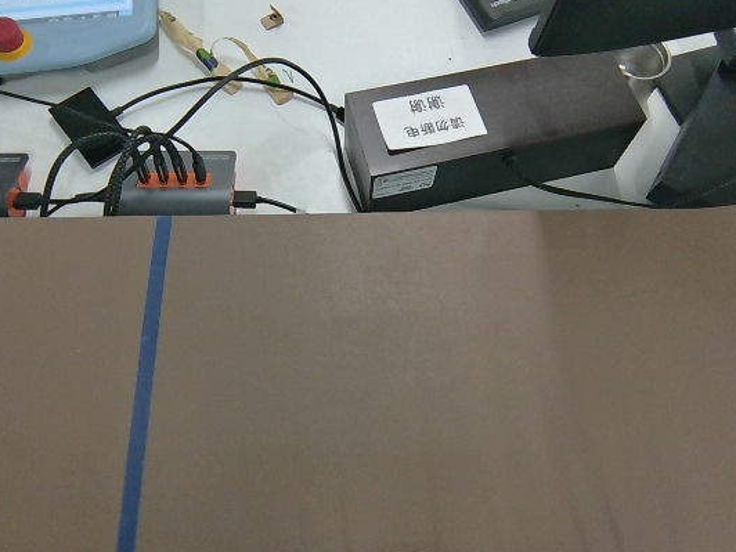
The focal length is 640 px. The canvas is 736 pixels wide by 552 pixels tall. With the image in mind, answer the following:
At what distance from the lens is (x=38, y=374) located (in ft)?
1.223

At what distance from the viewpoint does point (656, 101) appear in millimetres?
599

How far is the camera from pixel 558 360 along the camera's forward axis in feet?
1.278

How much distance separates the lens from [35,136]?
0.560 metres

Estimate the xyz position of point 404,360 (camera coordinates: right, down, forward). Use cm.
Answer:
(2.2, 5.1, 38.5)

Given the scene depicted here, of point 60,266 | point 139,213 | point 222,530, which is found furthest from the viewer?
point 139,213

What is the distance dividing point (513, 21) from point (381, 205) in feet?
0.838

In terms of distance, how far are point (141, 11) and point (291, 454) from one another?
436 mm

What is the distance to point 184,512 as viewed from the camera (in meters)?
0.345

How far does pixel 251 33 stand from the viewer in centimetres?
61.7

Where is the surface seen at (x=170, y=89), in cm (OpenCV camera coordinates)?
(-17.9, -16.9, 58.1)

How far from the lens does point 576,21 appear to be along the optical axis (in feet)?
1.354

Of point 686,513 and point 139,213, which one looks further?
point 139,213

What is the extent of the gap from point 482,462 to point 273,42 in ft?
1.451

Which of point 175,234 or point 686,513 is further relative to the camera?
point 175,234

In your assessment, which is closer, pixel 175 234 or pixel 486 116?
pixel 175 234

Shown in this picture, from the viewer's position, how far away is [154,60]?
0.598 meters

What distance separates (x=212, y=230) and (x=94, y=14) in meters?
0.302

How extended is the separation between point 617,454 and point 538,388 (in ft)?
0.186

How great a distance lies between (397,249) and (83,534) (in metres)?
0.245

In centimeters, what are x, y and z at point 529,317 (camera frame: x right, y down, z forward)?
(10.0, 2.6, 40.0)

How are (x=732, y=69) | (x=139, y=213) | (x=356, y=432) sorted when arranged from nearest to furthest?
1. (x=356, y=432)
2. (x=139, y=213)
3. (x=732, y=69)

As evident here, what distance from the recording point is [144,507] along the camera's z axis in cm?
34.6
